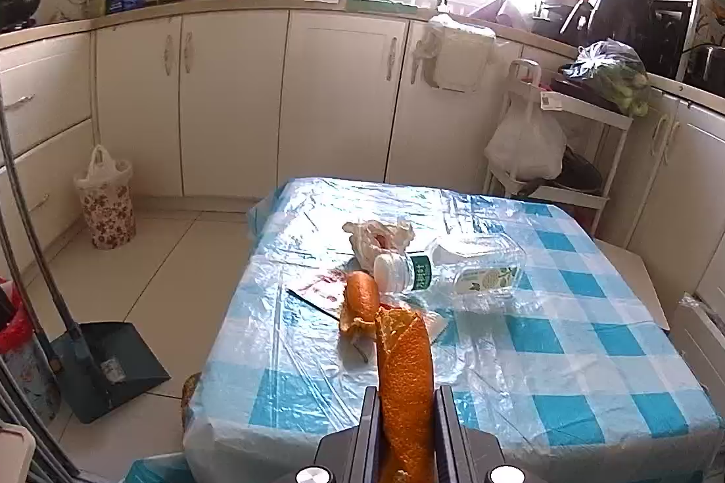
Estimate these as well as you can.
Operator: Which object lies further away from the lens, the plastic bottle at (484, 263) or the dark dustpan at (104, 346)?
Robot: dark dustpan
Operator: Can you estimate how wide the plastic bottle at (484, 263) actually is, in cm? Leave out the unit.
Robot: 6.0
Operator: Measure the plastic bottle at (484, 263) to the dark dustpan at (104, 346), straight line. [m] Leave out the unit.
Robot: 0.884
